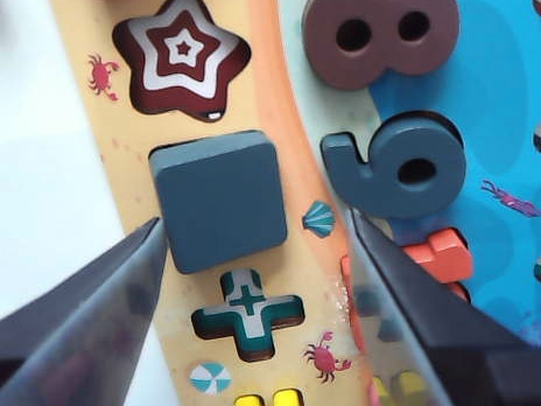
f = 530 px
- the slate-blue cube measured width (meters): 0.032
